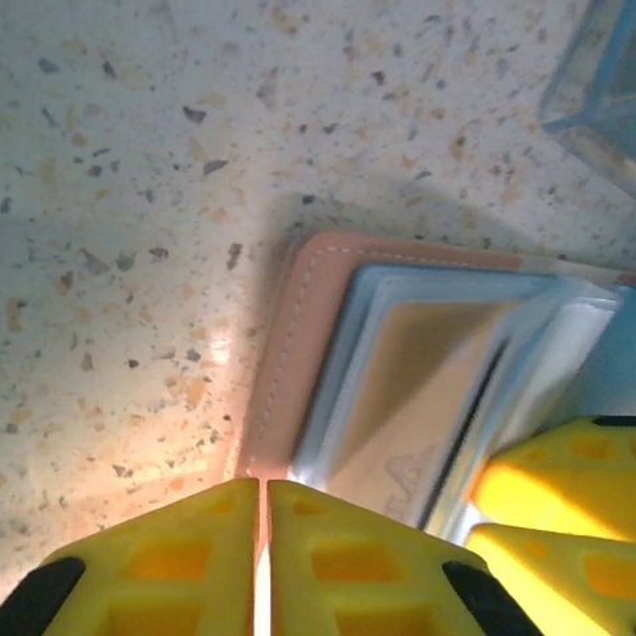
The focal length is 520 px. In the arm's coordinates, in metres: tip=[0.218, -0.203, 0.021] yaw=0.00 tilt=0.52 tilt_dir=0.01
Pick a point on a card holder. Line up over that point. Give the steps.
Card holder: pixel (289, 358)
Going straight down, the gripper lands at: (236, 470)
Error right in the image ≈ 0.008 m
Error up in the image ≈ 0.026 m
Image right, in the arm's axes = (cos(yaw), sin(yaw)) = (cos(0.00), sin(0.00)) = (1.000, 0.000)
Image up, in the arm's axes = (-sin(yaw), cos(yaw)) = (0.000, 1.000)
Move = error right × image right + error up × image up = 0.008 × (1.000, 0.000) + 0.026 × (0.000, 1.000) = (0.008, 0.026) m
Target = tip + move = (0.218, -0.203) + (0.008, 0.026) = (0.226, -0.177) m
Distance to move = √(0.008² + 0.026²) = 0.027 m
Already lined up (within 0.02 m)? 0.027 ≥ 0.02, so no
